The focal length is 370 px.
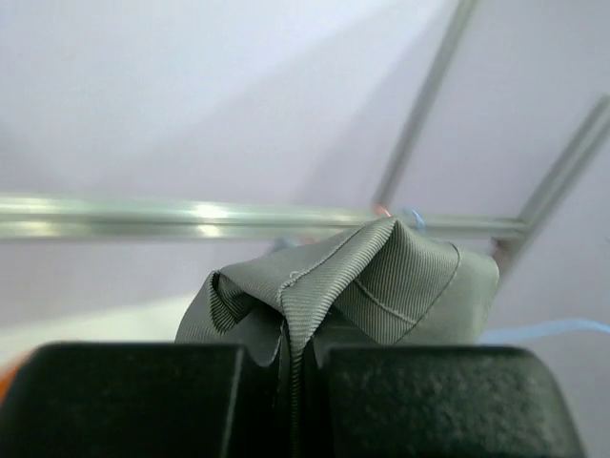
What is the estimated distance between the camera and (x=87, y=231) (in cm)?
34.8

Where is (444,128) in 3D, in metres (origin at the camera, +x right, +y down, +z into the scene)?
(0.339, -0.255, 0.906)

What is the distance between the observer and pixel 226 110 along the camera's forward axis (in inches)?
28.31

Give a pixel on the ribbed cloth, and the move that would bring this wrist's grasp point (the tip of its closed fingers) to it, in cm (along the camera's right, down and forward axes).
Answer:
(381,286), offset (2.9, 0.0, -1.4)

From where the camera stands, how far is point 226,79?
0.684 m

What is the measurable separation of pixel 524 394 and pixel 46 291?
909mm

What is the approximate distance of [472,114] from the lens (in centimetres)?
83.7

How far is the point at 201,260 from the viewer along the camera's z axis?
92.4cm

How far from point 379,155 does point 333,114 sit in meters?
0.231

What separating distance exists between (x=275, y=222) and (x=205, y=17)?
1.311 ft

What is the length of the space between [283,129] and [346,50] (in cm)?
21.0

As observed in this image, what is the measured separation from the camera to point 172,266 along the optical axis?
886 mm

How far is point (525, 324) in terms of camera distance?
763 millimetres

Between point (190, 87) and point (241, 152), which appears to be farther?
point (241, 152)

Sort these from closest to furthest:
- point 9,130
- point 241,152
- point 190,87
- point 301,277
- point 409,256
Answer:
point 301,277, point 409,256, point 9,130, point 190,87, point 241,152

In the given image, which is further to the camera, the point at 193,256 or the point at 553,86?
the point at 193,256

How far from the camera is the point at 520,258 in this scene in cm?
74.3

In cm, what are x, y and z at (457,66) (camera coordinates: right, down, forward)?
(35.2, -38.6, 85.6)
